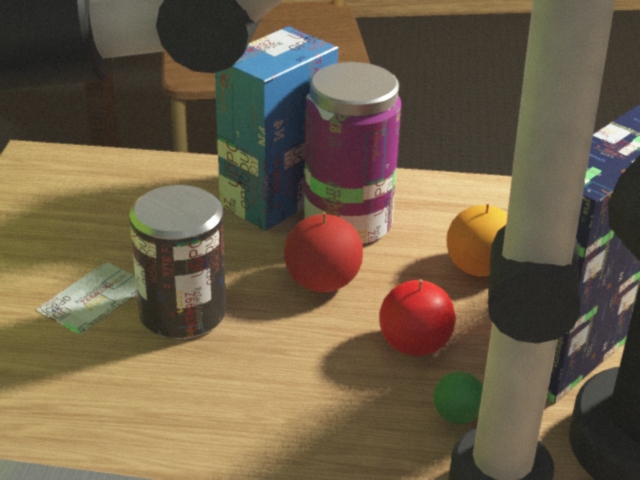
<question>From where this photo was taken, how far away is the box seen at (x=267, y=125)? Answer in cm. No need to be exact.</question>
<answer>98 centimetres</answer>
<question>From where this photo was taken, how far away is the card seen at (x=91, y=298)? Answer in cm. No need to be exact.</question>
<answer>96 centimetres</answer>
<question>From where this photo was taken, how far away is the jar seen at (x=352, y=146)? Answer in cm. No need to be exact.</question>
<answer>96 centimetres</answer>
<question>From where this photo was taken, how far away is pixel (x=344, y=45)? Answer in cm. No need to be exact.</question>
<answer>240 centimetres</answer>
